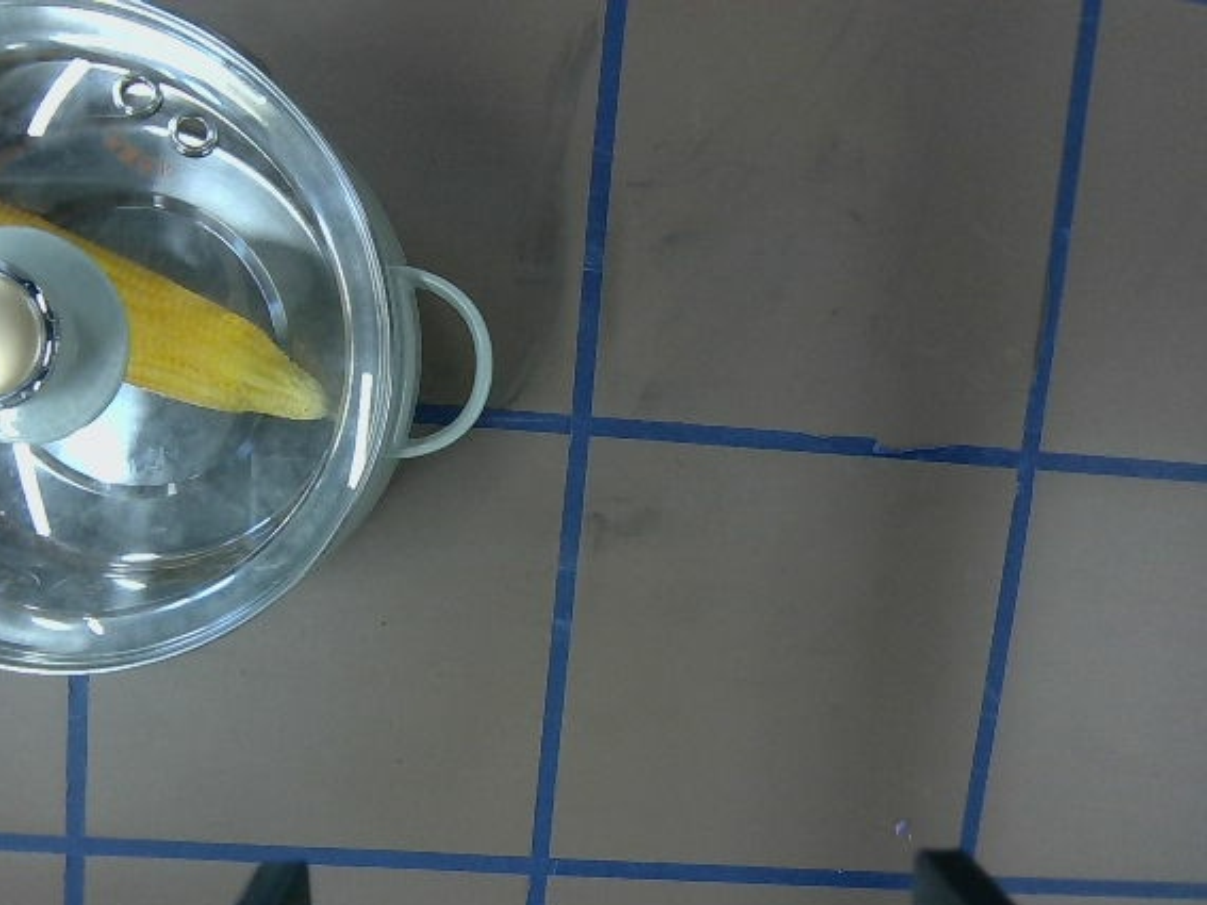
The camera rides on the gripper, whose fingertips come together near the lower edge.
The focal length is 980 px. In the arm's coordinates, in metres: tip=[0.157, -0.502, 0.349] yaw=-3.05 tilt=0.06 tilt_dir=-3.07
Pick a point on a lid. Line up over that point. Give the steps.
Lid: pixel (88, 196)
Going straight down, the gripper lands at: (518, 561)
Offset right in the picture ≈ -0.187 m
Offset up in the picture ≈ 0.171 m
Picture right, in the arm's axes = (cos(yaw), sin(yaw)) = (cos(-3.05), sin(-3.05)) = (-0.996, -0.091)
Picture up, in the arm's axes = (-sin(yaw), cos(yaw)) = (0.091, -0.996)
Move = offset right × picture right + offset up × picture up = -0.187 × (-0.996, -0.091) + 0.171 × (0.091, -0.996) = (0.202, -0.153) m
Target = tip + move = (0.157, -0.502) + (0.202, -0.153) = (0.359, -0.655) m
Distance to move = √(0.202² + (-0.153)²) = 0.253 m
Already lined up (within 0.02 m)? 0.253 ≥ 0.02, so no
